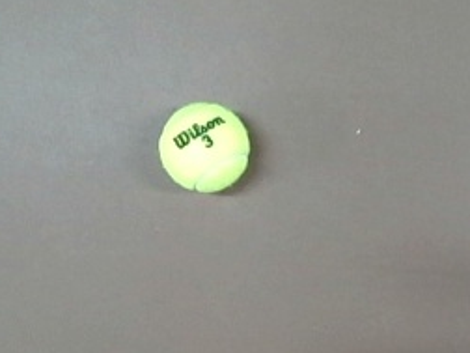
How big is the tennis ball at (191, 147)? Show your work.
True span ≈ 6.7 cm
Endpoints: (159, 147), (248, 147)
Span in pixels = 248 - 159 = 89 px
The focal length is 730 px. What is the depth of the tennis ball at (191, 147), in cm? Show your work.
Depth = focal length * true span / span in pixels = 730 * 6.7 / 89 = 55.0 cm
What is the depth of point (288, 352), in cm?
61.2
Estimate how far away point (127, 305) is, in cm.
60.8
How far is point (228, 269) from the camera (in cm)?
60.4
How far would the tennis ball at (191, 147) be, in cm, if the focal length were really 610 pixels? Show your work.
Depth = focal length * true span / span in pixels = 610 * 6.7 / 89 = 45.9 cm
